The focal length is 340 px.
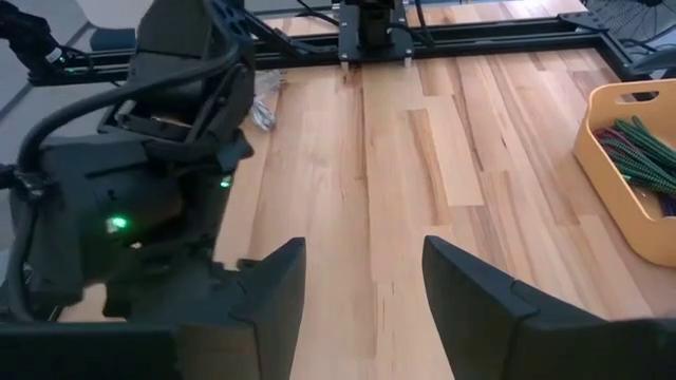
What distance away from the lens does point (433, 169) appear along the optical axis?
0.436 metres

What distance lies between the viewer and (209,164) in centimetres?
20.3

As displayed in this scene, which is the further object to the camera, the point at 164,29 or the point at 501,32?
the point at 501,32

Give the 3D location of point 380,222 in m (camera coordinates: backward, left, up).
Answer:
(-0.396, -0.052, -0.035)

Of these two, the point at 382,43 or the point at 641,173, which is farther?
the point at 382,43

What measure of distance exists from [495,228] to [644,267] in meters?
0.141

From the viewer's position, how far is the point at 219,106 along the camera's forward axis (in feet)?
0.658

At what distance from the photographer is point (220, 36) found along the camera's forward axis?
0.204 metres

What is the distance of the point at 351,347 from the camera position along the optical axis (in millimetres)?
315

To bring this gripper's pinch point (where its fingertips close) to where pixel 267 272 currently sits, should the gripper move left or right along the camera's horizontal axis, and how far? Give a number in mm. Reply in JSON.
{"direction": "left", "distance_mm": 26}

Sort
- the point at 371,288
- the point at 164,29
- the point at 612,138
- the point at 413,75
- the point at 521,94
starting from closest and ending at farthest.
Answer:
1. the point at 164,29
2. the point at 371,288
3. the point at 612,138
4. the point at 521,94
5. the point at 413,75

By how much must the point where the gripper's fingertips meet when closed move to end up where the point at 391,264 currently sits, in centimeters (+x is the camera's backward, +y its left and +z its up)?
(-25.3, -4.8, -5.8)

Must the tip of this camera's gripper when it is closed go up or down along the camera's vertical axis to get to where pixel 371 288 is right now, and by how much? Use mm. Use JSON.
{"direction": "down", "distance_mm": 80}

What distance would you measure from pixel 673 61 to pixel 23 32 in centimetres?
99.9

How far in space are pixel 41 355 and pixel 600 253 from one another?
0.439 meters

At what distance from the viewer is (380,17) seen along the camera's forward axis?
0.548 m

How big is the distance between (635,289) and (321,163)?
0.360 metres

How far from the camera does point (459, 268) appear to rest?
0.081 metres

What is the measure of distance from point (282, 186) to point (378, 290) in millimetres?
182

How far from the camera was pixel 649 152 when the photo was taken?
37.8 cm

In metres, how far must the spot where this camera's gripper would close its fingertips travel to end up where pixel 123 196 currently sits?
0.136

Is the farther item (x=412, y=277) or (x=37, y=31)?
(x=37, y=31)

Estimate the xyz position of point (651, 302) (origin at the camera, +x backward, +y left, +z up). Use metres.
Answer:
(-0.316, -0.295, -0.103)

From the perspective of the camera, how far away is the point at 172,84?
189 mm

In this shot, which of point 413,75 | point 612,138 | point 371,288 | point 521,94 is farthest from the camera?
point 413,75

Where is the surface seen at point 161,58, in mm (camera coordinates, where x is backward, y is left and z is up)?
(-211, 109, 83)

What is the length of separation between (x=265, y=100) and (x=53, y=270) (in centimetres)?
42.0
